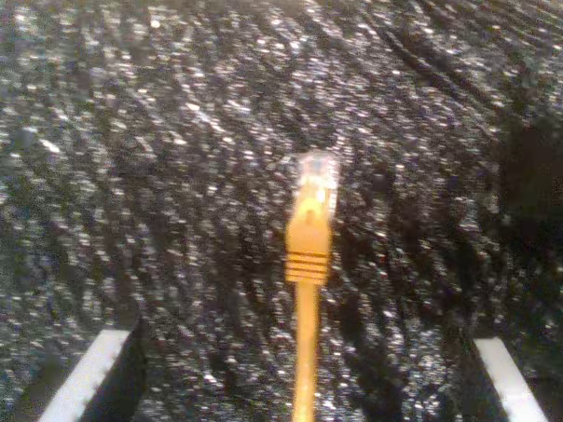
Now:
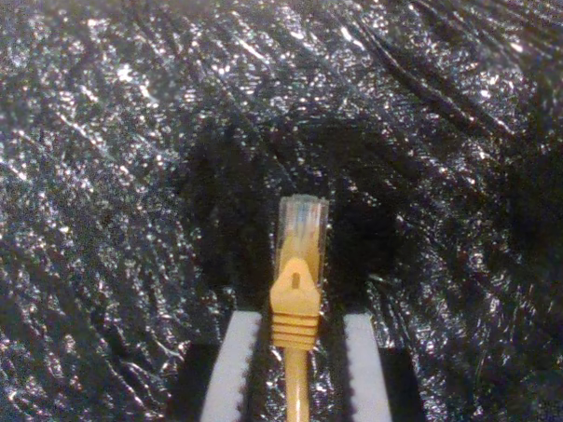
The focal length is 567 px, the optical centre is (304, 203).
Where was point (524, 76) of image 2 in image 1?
[507, 59]
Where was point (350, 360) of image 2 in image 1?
moved
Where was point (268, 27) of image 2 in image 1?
[295, 15]
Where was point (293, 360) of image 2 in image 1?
[305, 293]
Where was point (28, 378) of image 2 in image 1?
[70, 319]
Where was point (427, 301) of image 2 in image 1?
[424, 256]
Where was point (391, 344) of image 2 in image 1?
hidden
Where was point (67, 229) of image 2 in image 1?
[118, 179]
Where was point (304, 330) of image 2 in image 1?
[315, 266]
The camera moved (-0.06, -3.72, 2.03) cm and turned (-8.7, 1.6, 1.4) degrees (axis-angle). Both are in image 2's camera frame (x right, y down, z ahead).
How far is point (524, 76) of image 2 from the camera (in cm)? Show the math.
Match in image 1: (507, 59)
Lens distortion: small
Corrected for the turn = (507, 59) rotated by (8.7, -1.6, -1.4) degrees = (495, -40)
Parallax in y = -40 - 76 = -116 px
Pixels from centre = -40 - 203 = -243 px
Depth = (focal length * move down - pixels from centre * move ahead) / parallax = (567 * (-3.72) - (-243) * 2.03) / (-116) = (-2109.24 - (-493.29)) / (-116) = -1615.95 / (-116) = 13.9 cm
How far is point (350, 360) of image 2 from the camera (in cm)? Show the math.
Match in image 1: it moved, so can't triangulate
Depth ≈ 10.7 cm
